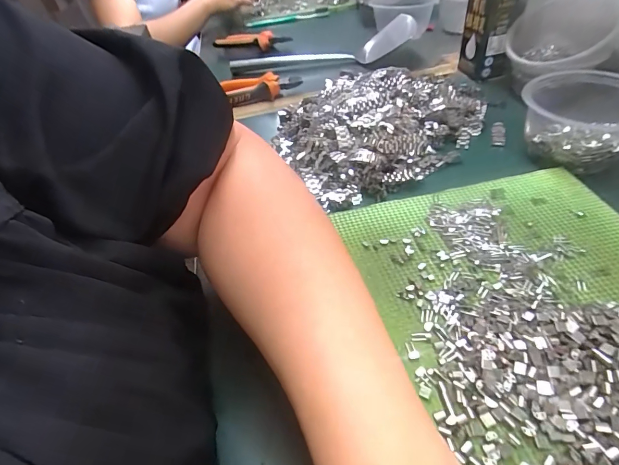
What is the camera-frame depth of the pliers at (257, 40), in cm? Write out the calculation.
Edge pixels: (214, 46), (291, 37)
True size across the view ~ 15.7 cm
Apparent size = sqrt((291 - 214)**2 + (46 - 37)**2) = 78 px
Focal length ~ 380 px
Distance = focal length * true size / apparent size = 380 * 15.7 / 78 = 76.5 cm
